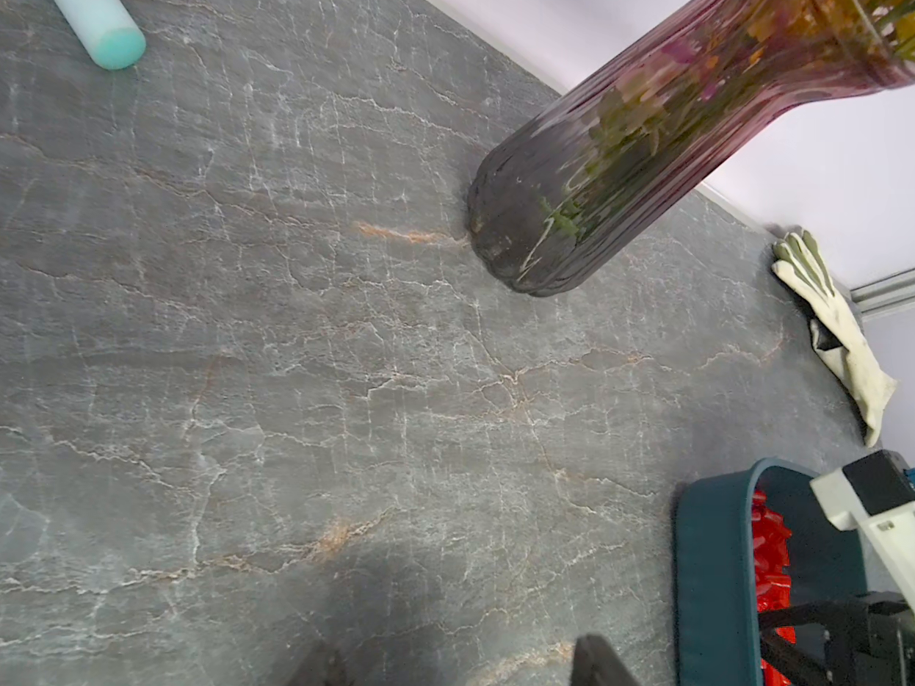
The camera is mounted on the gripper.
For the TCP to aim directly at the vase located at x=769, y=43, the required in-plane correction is 0.125 m right and 0.113 m up.
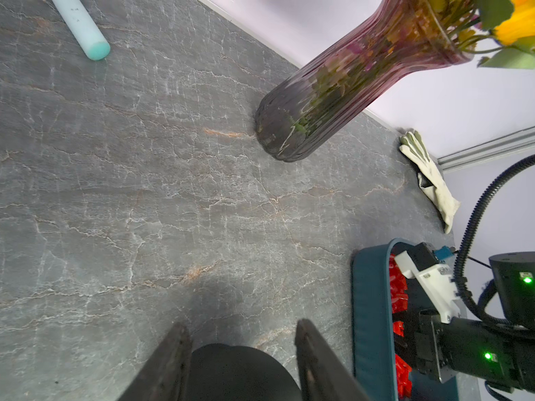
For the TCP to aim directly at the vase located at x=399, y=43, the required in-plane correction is 0.135 m right and 0.112 m up.
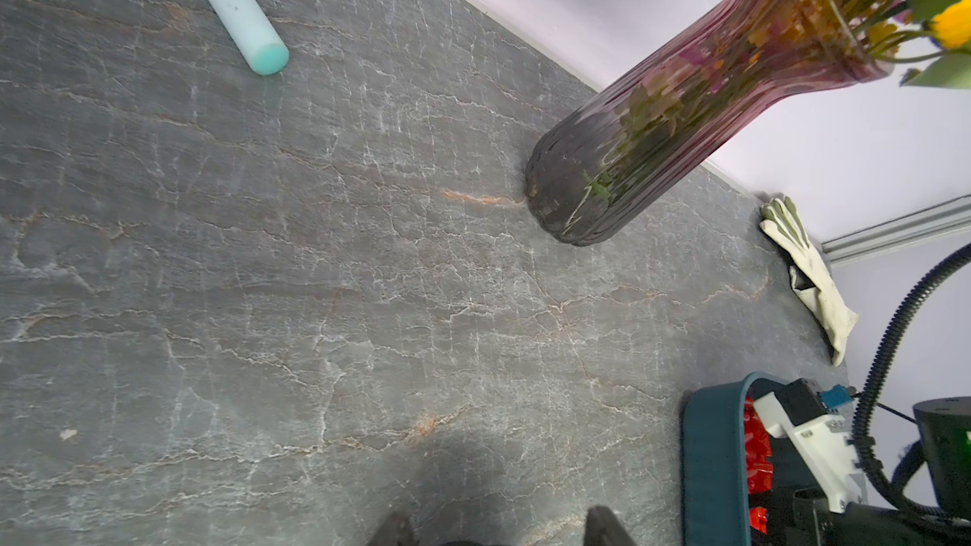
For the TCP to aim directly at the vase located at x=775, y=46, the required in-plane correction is 0.140 m right and 0.117 m up.
